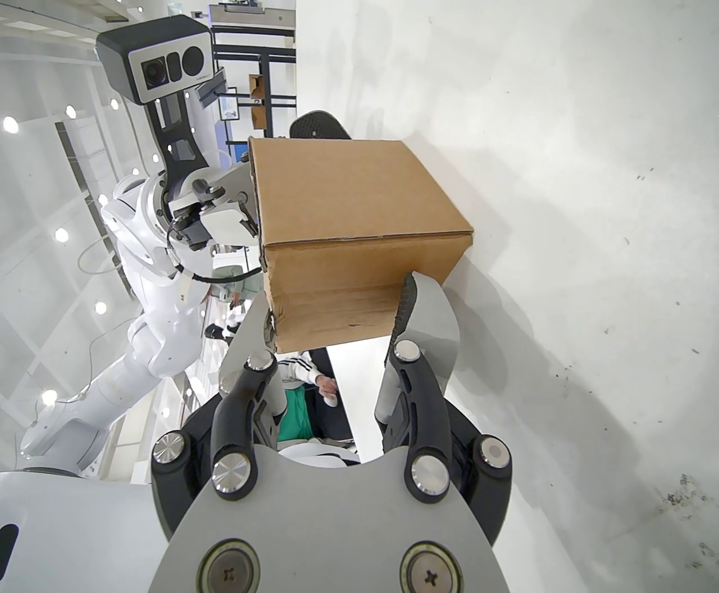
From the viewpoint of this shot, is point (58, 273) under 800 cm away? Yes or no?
yes

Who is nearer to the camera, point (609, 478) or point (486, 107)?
point (609, 478)

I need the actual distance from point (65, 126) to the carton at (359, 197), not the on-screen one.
approximately 550.3 cm

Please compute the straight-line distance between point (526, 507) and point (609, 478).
approximately 4.0 cm

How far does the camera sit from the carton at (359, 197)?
approximately 10.2 cm

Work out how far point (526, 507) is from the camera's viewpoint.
approximately 8.9 cm

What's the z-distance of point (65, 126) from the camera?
approximately 344.8 cm

